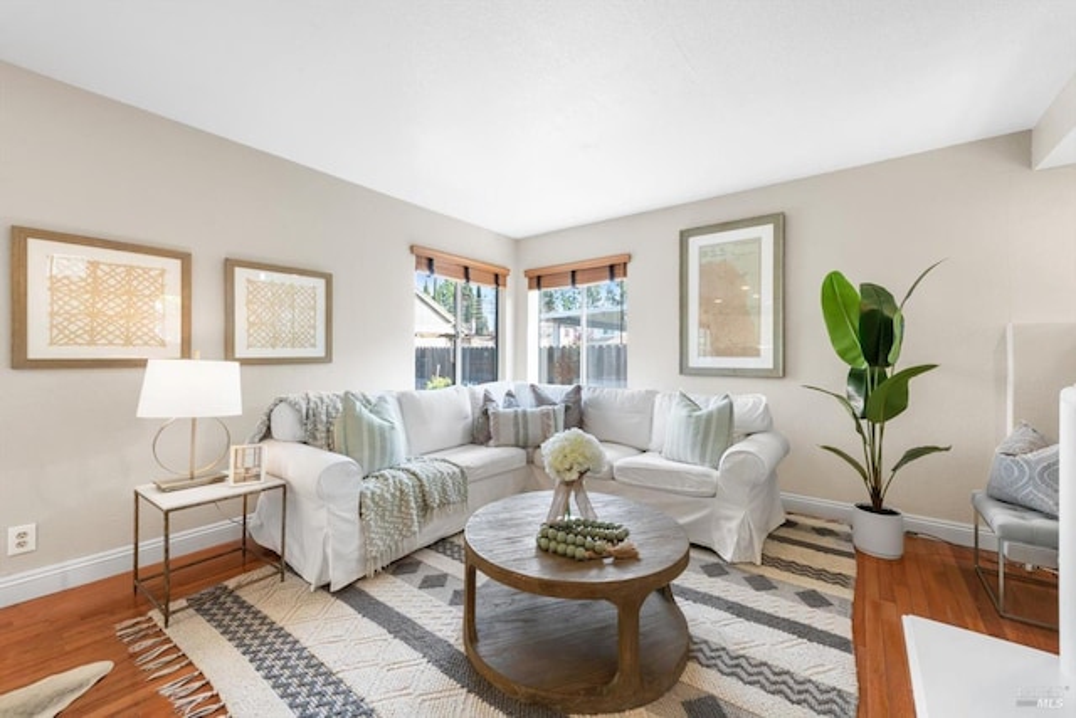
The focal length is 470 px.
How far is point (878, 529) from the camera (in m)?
2.639
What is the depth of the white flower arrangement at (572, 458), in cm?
196.1
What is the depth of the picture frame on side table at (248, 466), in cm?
242.8
